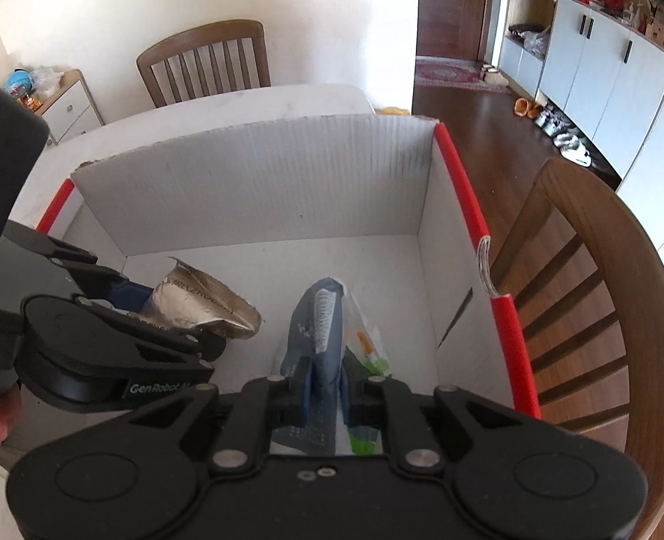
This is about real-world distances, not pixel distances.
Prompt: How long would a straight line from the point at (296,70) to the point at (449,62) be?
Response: about 1925 mm

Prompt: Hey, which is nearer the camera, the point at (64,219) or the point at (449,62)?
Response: the point at (64,219)

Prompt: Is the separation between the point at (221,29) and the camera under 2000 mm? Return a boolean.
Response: true

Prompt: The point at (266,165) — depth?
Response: about 208 mm

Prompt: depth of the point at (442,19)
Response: about 1975 mm

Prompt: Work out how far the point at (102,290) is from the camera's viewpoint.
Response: about 157 mm

